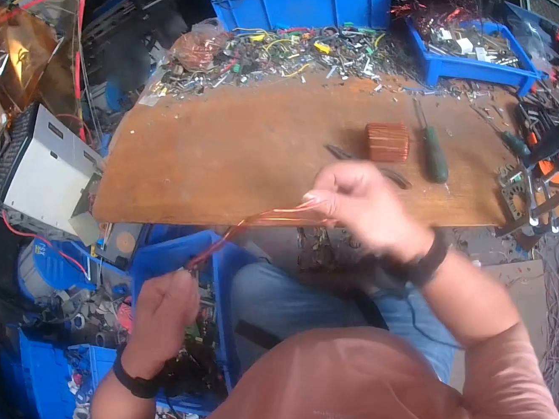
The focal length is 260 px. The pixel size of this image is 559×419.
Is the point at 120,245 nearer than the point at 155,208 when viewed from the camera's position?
No

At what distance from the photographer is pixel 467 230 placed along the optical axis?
0.952 metres

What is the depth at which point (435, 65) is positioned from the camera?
1.294 feet

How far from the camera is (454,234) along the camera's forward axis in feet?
3.159

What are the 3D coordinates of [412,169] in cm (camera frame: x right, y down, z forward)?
(22.5, -7.1, 39.9)

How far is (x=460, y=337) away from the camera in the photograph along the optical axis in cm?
22.5

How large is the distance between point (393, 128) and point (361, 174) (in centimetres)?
20.3

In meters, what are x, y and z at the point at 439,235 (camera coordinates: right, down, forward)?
(0.688, 0.109, 0.970)

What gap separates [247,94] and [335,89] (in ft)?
0.657

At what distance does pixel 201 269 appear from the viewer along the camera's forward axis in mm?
954

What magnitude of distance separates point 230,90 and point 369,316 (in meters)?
0.593

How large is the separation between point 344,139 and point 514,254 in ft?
3.521

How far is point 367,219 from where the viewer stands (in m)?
0.222

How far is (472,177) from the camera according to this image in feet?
1.188

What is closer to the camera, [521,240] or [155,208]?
[155,208]

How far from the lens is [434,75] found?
1.389 ft

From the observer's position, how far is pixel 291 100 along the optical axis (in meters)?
0.524

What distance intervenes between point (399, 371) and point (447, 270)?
0.128m

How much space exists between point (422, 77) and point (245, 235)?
0.969 metres

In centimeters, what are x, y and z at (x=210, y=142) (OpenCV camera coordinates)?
(-14.6, -14.0, 52.2)
